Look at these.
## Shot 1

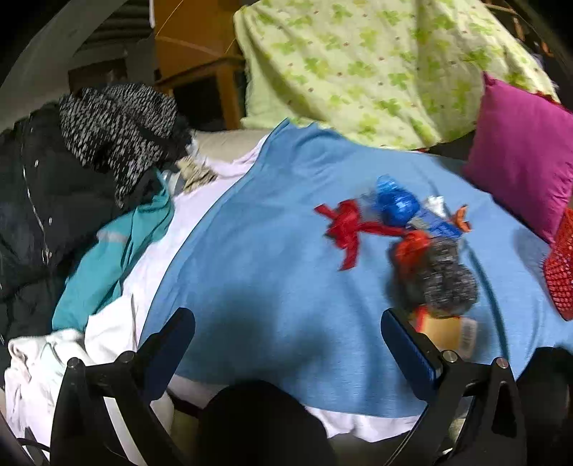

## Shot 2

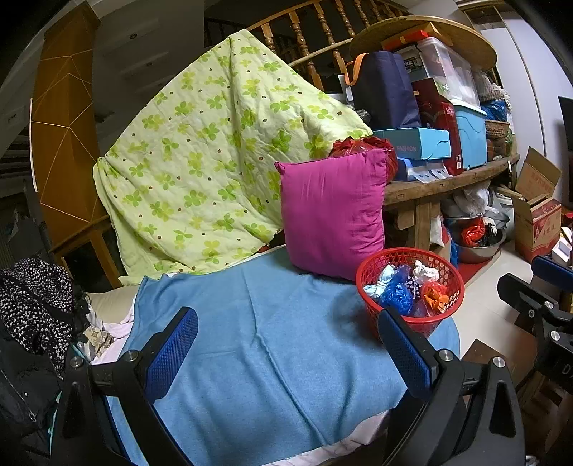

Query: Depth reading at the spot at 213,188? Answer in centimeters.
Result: approximately 113.2 centimetres
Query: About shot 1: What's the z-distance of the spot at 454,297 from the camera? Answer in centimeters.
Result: approximately 18.4 centimetres
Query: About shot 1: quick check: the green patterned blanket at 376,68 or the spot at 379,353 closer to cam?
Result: the spot at 379,353
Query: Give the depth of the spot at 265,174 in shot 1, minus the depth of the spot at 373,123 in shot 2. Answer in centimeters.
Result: -13.9 centimetres
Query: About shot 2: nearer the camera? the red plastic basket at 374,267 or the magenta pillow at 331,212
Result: the red plastic basket
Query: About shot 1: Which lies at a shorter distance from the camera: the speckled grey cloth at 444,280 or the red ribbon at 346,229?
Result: the speckled grey cloth
